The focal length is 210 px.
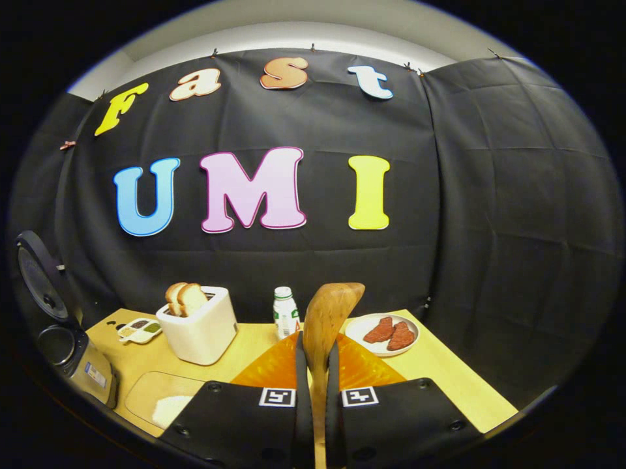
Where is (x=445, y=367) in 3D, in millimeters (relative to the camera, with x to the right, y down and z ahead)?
(299, 338, 310)

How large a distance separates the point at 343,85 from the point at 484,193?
81.6 cm

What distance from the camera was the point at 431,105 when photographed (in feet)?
2.62

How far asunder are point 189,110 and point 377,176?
2.772 feet

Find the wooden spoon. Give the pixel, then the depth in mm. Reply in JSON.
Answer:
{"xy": [327, 315], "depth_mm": 113}

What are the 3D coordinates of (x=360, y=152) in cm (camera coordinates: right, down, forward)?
(18.2, -36.4, 74.4)

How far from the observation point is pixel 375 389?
0.06 m

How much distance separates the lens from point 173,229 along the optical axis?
63.7 cm

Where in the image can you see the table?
(458,384)

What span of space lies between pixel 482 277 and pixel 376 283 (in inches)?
18.32

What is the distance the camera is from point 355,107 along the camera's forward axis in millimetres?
731

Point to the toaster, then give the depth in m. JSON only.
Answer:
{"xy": [198, 326], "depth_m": 0.366}

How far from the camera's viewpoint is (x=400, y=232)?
79.4 centimetres

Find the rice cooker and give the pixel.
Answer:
(68, 345)

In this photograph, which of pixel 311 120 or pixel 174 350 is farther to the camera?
pixel 311 120

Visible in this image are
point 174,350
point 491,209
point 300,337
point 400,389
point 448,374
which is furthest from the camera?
point 491,209

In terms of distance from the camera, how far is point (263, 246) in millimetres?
702

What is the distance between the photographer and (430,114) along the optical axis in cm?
80.5

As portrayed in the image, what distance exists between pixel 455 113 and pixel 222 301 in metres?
1.32

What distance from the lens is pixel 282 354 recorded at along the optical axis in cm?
10.3

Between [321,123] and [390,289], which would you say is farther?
[390,289]
